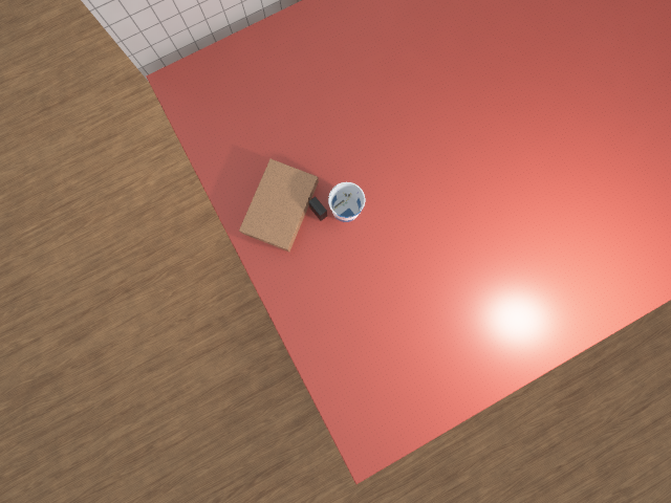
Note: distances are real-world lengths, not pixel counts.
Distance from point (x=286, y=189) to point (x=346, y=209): 137 mm
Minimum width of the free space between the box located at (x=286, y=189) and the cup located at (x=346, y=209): 45 mm
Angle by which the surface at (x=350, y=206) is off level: 1°
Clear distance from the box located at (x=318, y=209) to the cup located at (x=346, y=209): 8 mm
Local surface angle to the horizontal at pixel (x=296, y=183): 0°
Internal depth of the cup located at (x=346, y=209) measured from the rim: 73 mm
